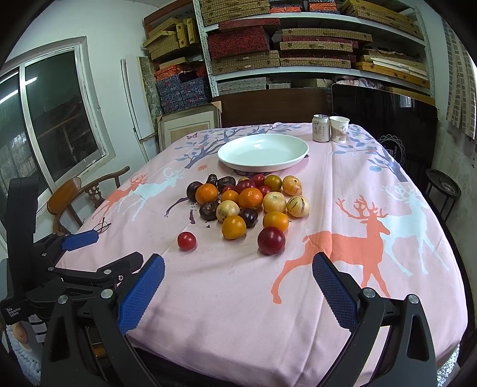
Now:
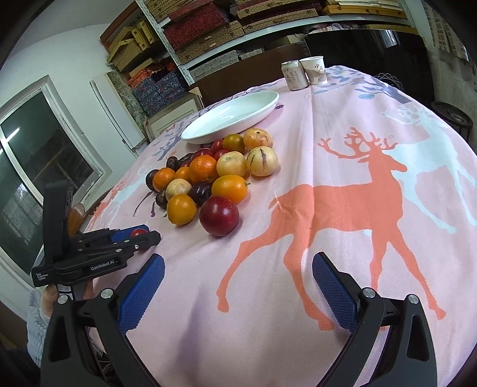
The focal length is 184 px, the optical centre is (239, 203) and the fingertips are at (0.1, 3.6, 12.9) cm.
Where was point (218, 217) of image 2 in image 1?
[274, 241]
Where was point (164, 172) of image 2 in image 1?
[209, 188]
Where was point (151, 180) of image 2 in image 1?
[194, 191]
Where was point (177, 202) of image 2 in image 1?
[233, 221]
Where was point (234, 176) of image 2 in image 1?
[281, 213]
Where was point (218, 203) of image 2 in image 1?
[274, 232]
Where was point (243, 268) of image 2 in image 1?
[287, 278]
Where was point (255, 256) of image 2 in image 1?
[295, 271]
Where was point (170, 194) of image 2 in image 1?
[225, 212]
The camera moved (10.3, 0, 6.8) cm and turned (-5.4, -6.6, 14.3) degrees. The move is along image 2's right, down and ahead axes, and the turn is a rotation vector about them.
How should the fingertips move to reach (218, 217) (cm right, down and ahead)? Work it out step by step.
Match in image 1: (274, 241)
Lens distortion: small
With the camera's turn undone = (274, 241) rotated by (5.4, 6.6, -14.3) degrees = (302, 212)
Disparity in x = 302 - 218 = 84 px
Pixels from centre = 302 - 239 = 63 px
Depth = (focal length · move right - pixels from centre · move ahead) / disparity = (184 · 10.3 - 63 · 6.8) / 84 = (1895.2 - 428.4) / 84 = 1466.8 / 84 = 17.5 cm
Right of the camera = (x - centre x) · depth / focal length = (218 - 239) · 17.5 / 184 = -2.0 cm
Down from the camera = (y - centre y) · depth / focal length = (217 - 203) · 17.5 / 184 = 1.3 cm
Offset = (right, down, depth) - fingertips = (-2.0, 1.3, 17.5) - (0.1, 3.6, 12.9) = (-2.1, -2.3, 4.6) cm
Between the fingers? no
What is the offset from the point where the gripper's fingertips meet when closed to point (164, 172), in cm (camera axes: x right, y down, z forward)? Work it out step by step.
Match in image 1: (209, 188)
Lens distortion: too large to triangulate
Estimated depth ≈ 29.7 cm
Right of the camera ≈ -13.0 cm
Down from the camera ≈ -5.3 cm
Offset = (right, down, depth) - fingertips = (-13.0, -5.3, 29.7) - (0.1, 3.6, 12.9) = (-13.1, -8.9, 16.8) cm
Between the fingers? no
